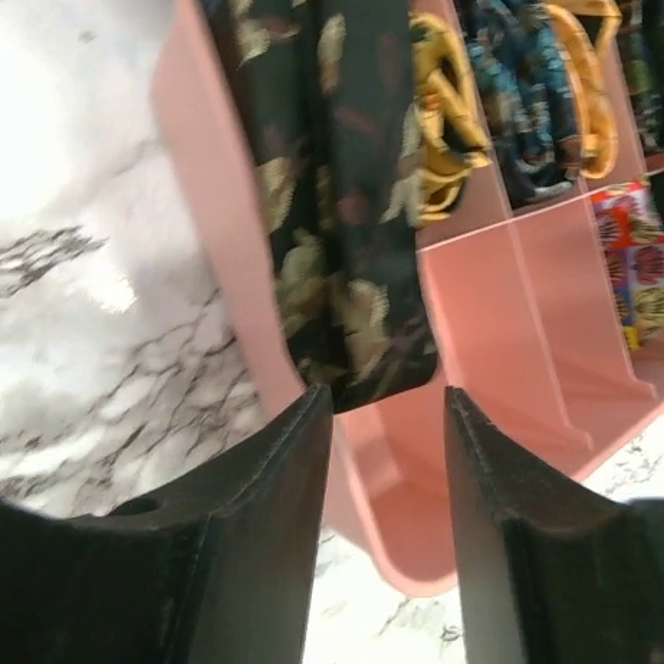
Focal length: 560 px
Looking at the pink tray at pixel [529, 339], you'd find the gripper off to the left in this shot.
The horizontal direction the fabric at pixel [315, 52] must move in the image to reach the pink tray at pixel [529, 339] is right.
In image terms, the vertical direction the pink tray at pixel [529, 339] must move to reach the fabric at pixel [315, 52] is up.
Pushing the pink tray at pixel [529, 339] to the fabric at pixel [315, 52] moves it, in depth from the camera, closer
